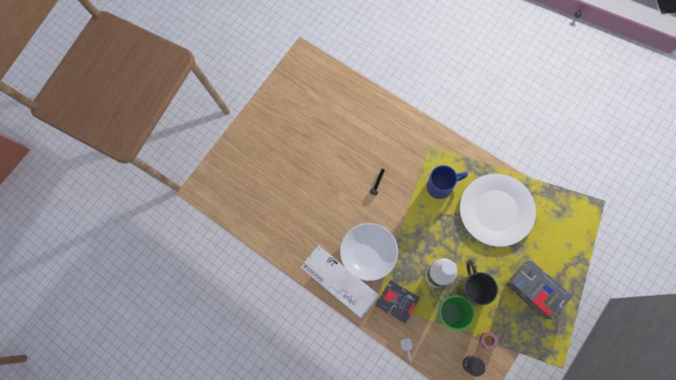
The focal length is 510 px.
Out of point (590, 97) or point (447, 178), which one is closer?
point (447, 178)

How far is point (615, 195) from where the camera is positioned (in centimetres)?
193.0

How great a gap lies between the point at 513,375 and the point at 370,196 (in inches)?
37.10

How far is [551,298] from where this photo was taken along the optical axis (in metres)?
1.211

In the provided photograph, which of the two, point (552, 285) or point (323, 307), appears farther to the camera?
point (323, 307)

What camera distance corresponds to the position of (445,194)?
1303 millimetres

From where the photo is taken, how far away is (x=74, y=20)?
2.300 metres

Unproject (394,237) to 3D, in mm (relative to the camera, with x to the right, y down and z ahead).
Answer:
(145, 124, 1306)

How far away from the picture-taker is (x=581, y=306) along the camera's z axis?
6.042 ft

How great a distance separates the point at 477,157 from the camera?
1.378m

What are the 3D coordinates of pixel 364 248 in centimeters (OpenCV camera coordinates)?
(7.1, 15.4, 133.4)

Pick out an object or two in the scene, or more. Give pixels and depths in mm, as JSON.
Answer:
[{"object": "mug", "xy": [477, 286], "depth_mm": 1289}, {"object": "box", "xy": [397, 301], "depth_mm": 1273}, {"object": "bottle", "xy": [474, 366], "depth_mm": 1157}, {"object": "nut", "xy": [493, 344], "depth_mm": 1243}]

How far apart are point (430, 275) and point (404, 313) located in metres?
0.136

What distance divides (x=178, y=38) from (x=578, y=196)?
5.772 feet

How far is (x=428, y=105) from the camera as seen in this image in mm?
2075

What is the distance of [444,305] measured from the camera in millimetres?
1284

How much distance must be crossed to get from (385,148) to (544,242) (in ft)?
1.585

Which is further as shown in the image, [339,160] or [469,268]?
[339,160]
